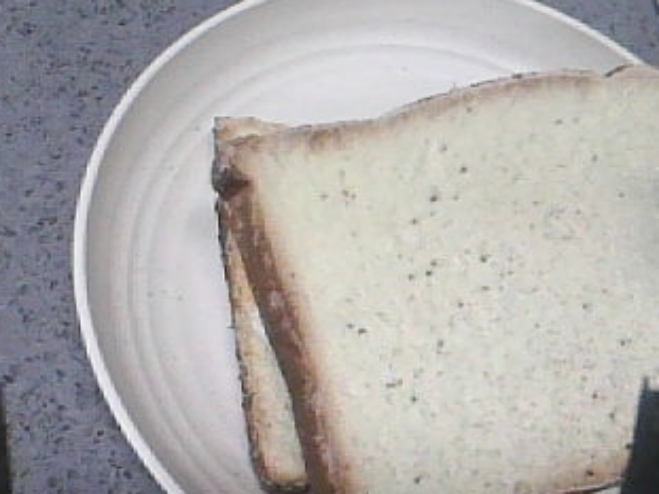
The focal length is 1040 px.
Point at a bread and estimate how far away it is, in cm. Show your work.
Position in the image: (477, 263)
Edge pixels: (451, 94), (580, 491)
Size in pixels = sqrt((580 - 451)^2 + (491 - 94)^2) = 417 px
Actual size: about 10.3 cm
Distance = focal length * actual size / size in pixels = 1040 * 10.3 / 417 = 25.7 cm
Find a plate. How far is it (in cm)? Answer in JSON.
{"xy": [337, 47], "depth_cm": 33.6}
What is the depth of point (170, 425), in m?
0.266
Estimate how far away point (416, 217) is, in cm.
25.6
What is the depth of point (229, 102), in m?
0.322
